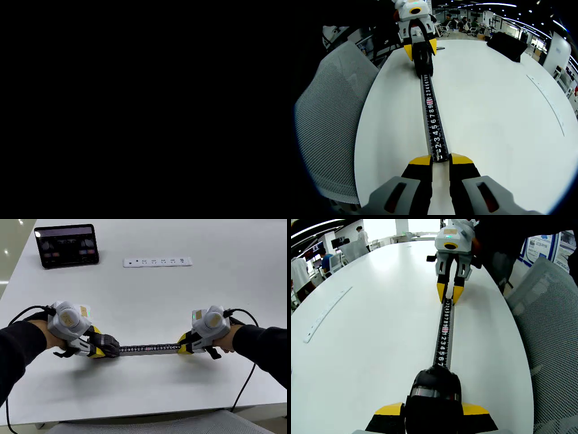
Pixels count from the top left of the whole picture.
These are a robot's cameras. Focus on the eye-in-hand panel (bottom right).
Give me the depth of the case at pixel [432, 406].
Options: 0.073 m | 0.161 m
0.073 m

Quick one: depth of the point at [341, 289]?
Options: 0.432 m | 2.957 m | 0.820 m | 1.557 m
0.432 m

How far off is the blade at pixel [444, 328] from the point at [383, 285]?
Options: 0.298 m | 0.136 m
0.298 m

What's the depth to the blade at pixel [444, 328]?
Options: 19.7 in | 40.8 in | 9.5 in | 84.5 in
9.5 in

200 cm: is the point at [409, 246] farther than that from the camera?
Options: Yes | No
No

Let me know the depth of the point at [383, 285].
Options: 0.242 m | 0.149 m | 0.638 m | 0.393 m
0.393 m

